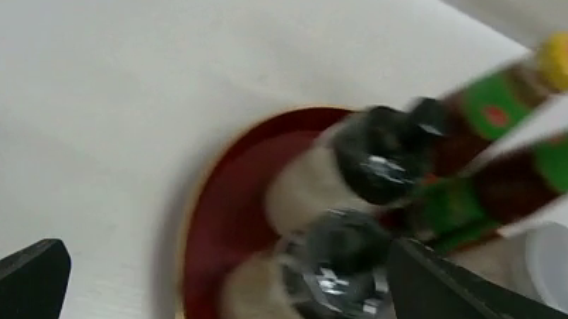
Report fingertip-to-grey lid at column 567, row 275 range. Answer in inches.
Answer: about 8.5 inches
